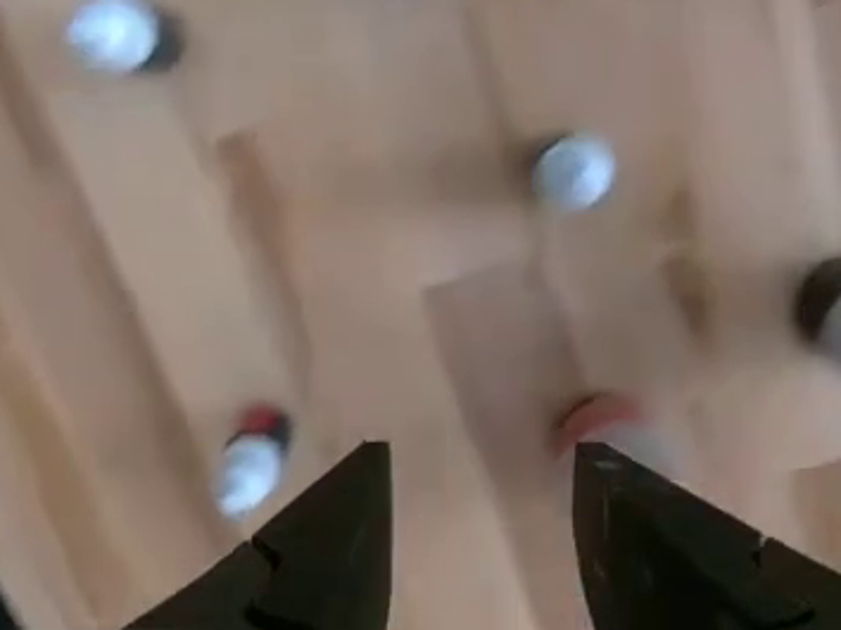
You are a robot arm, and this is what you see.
How wide must the gripper open to fit around the white cap at 115,24, in centimeters?

2.2

